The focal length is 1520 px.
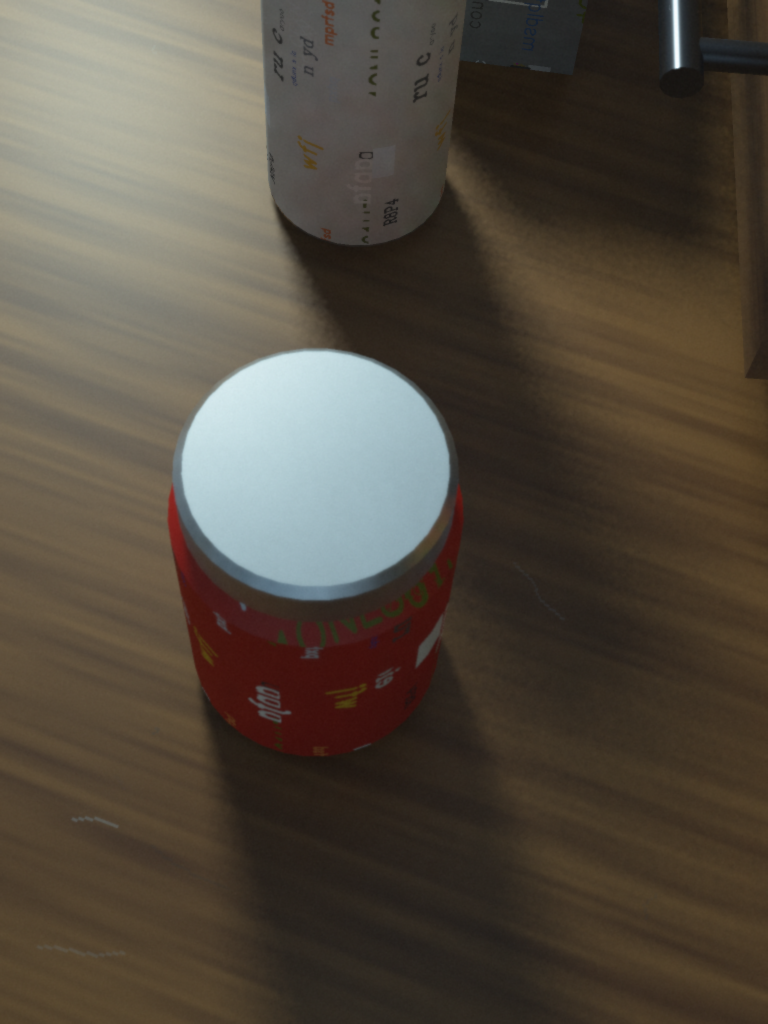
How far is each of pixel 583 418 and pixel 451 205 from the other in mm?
81

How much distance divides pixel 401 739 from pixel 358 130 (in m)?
0.158

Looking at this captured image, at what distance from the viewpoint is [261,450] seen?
304 millimetres

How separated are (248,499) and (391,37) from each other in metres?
0.136

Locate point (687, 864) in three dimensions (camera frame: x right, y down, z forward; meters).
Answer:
(0.074, 0.086, 0.368)

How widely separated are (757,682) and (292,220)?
18.6 centimetres

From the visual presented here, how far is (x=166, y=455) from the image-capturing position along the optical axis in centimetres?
41.3

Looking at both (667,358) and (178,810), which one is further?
(667,358)

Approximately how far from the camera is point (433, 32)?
37.5 centimetres

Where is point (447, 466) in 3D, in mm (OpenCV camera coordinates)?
(13, -9, 304)

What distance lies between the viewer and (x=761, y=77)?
16.51 inches

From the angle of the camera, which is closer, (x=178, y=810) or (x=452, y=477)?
(x=452, y=477)

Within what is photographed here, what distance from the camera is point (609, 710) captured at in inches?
15.17

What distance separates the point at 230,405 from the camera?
1.011ft

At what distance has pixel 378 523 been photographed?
0.297m

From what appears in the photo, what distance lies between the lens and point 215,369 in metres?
0.426

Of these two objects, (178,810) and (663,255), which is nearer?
(178,810)
